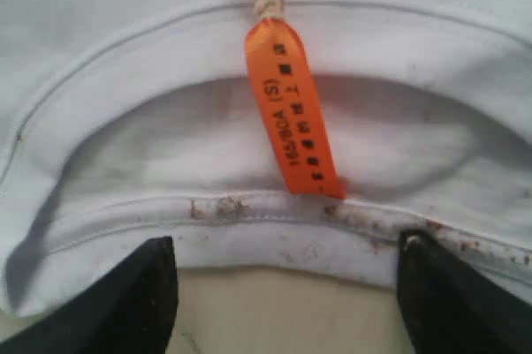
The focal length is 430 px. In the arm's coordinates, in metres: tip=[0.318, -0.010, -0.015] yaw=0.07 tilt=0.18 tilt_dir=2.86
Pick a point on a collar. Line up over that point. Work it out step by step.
Collar: at (264, 224)
Going straight down, the gripper lands at: (291, 253)
Error right in the image ≈ -0.008 m
Error up in the image ≈ 0.009 m
Image right, in the arm's axes = (cos(yaw), sin(yaw)) = (cos(0.07), sin(0.07)) = (0.998, 0.070)
Image up, in the arm's axes = (-sin(yaw), cos(yaw)) = (-0.070, 0.998)
Move = error right × image right + error up × image up = -0.008 × (0.998, 0.070) + 0.009 × (-0.070, 0.998) = (-0.009, 0.008) m
New position = tip + move = (0.318, -0.010) + (-0.009, 0.008) = (0.309, -0.002) m
Distance to move = √((-0.009)² + 0.008²) = 0.012 m
Lined up to begin with (within 0.02 m)? 0.012 < 0.02, so yes
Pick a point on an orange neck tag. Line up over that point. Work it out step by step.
Orange neck tag: at (292, 109)
Going straight down, the gripper lands at: (291, 253)
Error right in the image ≈ 0.001 m
Error up in the image ≈ 0.045 m
Image right, in the arm's axes = (cos(yaw), sin(yaw)) = (cos(0.07), sin(0.07)) = (0.998, 0.070)
Image up, in the arm's axes = (-sin(yaw), cos(yaw)) = (-0.070, 0.998)
Move = error right × image right + error up × image up = 0.001 × (0.998, 0.070) + 0.045 × (-0.070, 0.998) = (-0.002, 0.045) m
New position = tip + move = (0.318, -0.010) + (-0.002, 0.045) = (0.316, 0.035) m
Distance to move = √((-0.002)² + 0.045²) = 0.045 m
Lined up to begin with (within 0.02 m)? 0.045 ≥ 0.02, so no
